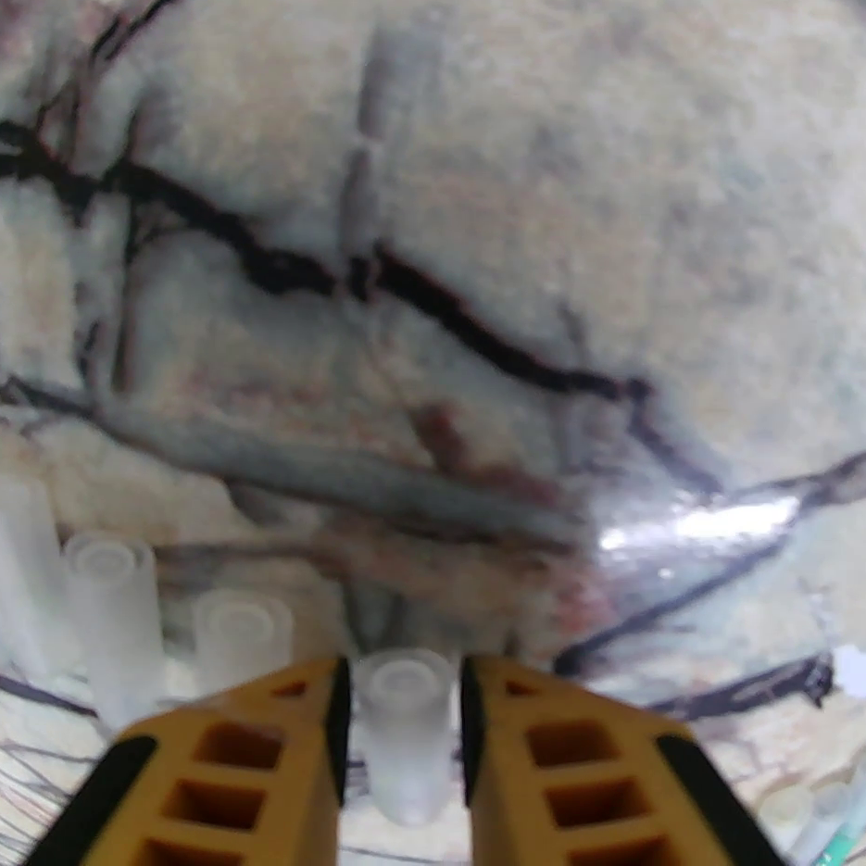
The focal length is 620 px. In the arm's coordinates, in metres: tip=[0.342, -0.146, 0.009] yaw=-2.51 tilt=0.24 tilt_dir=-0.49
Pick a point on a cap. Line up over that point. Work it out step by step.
Cap: pixel (407, 733)
Spot straight below the gripper: (375, 658)
Gap right in the picture: about 0.005 m
Gap up in the picture: about -0.008 m
Picture right, in the arm's axes = (cos(yaw), sin(yaw)) = (cos(-2.51), sin(-2.51)) = (-0.807, -0.590)
Picture up, in the arm's axes = (-sin(yaw), cos(yaw)) = (0.590, -0.807)
Move = gap right * picture right + gap up * picture up = 0.005 * (-0.807, -0.590) + (-0.008) * (0.590, -0.807) = (-0.009, 0.004) m
New position = tip + move = (0.342, -0.146) + (-0.009, 0.004) = (0.333, -0.142) m
Distance to move = sqrt((-0.009)^2 + 0.004^2) = 0.010 m
Lined up to begin with (within 0.02 m)? 0.010 < 0.02, so yes
